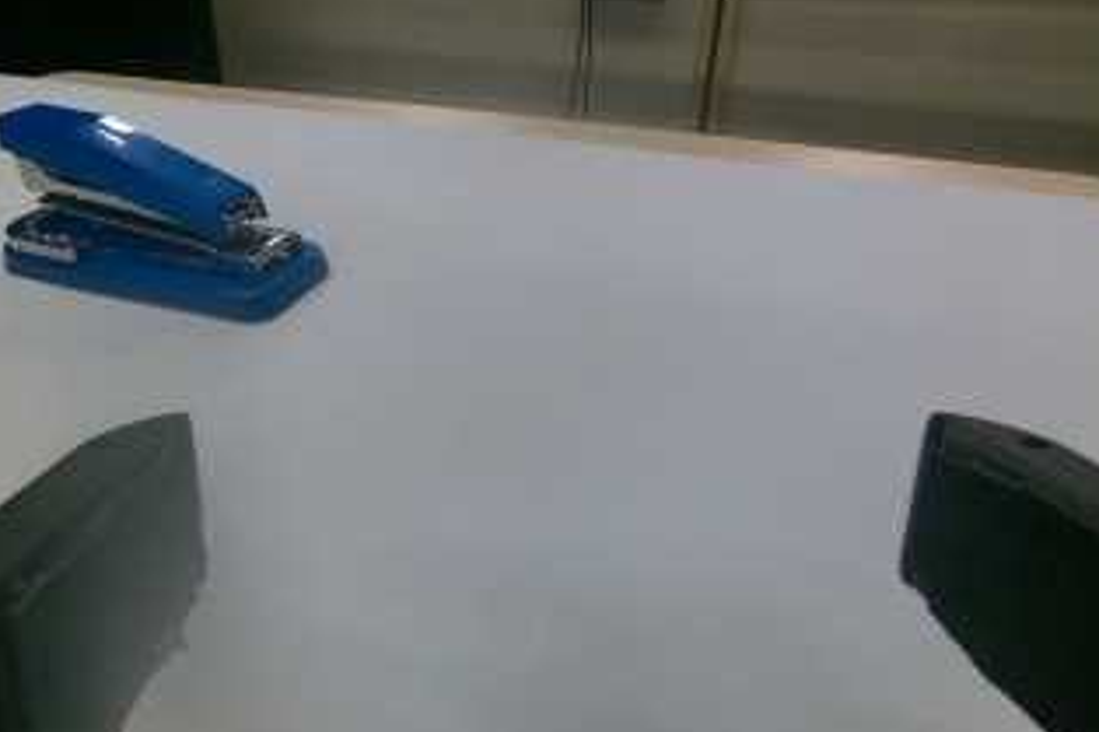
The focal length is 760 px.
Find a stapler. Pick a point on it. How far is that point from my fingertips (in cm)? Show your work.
Where the fingertips would meet: at (542, 435), depth ≈ 11.2 cm
Stapler: at (141, 232), depth ≈ 28.7 cm
Ahead = object depth - fingertip depth = 28.7 - 11.2 = 17.5 cm
Right of the fingertips ≈ -13.8 cm
Down from the fingertips ≈ -6.6 cm
Straight-line distance = √(ahead² + right² + down²) = √(17.5² + (-13.8)² + (-6.6)²) = 23.2 cm
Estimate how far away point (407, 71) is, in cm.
154.8
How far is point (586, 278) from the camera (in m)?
0.293
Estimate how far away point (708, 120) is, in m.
1.441
